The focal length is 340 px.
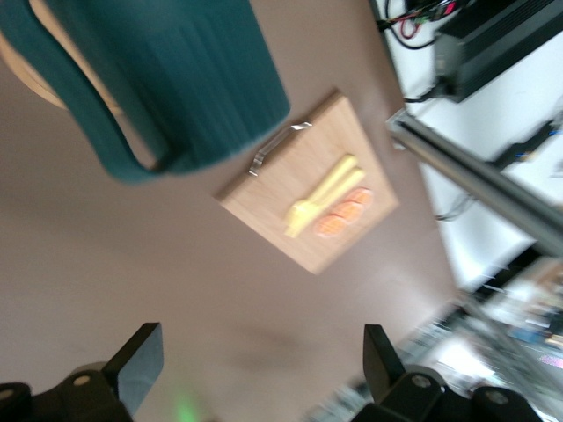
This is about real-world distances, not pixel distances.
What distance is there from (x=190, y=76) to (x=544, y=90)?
911mm

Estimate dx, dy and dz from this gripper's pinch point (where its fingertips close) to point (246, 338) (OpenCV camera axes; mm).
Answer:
(-81, 239, 660)

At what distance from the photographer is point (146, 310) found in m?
0.593

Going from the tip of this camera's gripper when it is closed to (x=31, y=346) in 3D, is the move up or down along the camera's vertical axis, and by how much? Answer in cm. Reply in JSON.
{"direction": "down", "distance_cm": 14.1}

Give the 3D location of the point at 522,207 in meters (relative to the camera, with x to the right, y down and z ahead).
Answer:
(0.305, -0.009, 0.433)

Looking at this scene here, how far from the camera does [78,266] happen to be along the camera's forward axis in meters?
0.471

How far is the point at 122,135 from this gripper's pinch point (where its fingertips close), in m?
0.133

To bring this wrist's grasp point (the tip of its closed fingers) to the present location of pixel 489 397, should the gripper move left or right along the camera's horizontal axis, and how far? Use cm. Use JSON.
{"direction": "right", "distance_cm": 6.8}

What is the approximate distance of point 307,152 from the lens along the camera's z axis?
20.52 inches

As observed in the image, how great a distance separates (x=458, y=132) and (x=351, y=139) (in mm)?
312

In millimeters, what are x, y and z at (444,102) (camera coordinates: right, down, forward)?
(300, -210, 633)

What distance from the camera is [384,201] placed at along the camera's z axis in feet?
2.333

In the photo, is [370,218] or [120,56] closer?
[120,56]

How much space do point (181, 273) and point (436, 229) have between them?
2.345 ft

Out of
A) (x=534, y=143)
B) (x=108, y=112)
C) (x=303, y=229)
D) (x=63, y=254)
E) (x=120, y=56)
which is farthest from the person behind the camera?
(x=534, y=143)

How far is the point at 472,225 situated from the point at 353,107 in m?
0.756

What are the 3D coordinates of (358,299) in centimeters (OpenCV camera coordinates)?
(21.7, 24.7, 99.5)

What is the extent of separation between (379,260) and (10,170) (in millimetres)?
788

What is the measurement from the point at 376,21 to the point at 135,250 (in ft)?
1.534

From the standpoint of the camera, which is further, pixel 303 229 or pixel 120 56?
pixel 303 229

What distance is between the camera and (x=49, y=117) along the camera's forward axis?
344 mm

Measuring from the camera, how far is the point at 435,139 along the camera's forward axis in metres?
0.542

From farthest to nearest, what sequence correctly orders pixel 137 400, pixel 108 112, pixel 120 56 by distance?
1. pixel 108 112
2. pixel 120 56
3. pixel 137 400

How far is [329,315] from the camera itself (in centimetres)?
97.0

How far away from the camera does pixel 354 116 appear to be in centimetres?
52.2

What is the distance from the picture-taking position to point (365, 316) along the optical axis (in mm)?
1109

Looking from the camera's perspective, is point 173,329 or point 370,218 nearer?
point 173,329
